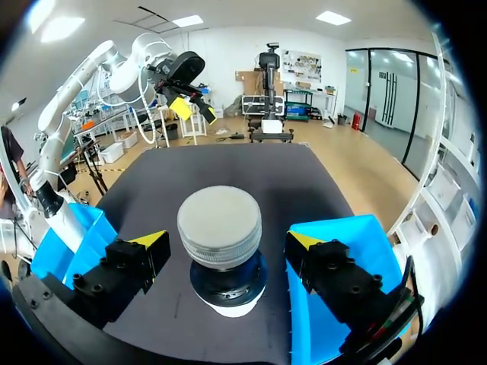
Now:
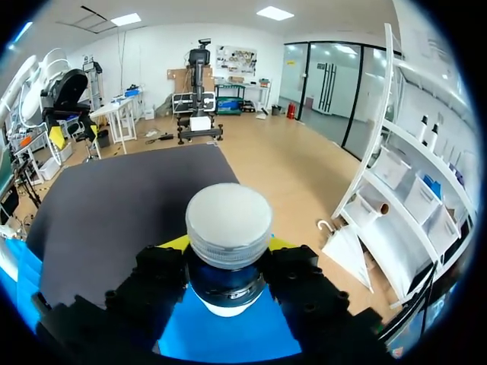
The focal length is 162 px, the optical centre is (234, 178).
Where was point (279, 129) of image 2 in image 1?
[344, 139]
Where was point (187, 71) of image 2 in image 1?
[258, 73]
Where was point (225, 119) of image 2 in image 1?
[294, 124]
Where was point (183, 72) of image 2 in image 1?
[251, 75]
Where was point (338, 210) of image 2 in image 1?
[395, 227]
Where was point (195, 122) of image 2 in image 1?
[266, 125]
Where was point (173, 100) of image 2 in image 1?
[243, 102]
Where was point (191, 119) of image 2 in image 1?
[262, 121]
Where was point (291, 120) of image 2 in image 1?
[355, 131]
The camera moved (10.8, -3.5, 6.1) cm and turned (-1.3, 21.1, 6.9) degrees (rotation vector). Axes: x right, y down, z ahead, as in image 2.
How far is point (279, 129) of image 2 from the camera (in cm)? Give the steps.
Same point in image 1: (344, 139)
Lens distortion: too large to triangulate
Estimated depth ≈ 308.5 cm
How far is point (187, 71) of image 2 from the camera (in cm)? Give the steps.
Same point in image 1: (258, 73)
Lens distortion: too large to triangulate
Estimated depth ≈ 298.8 cm
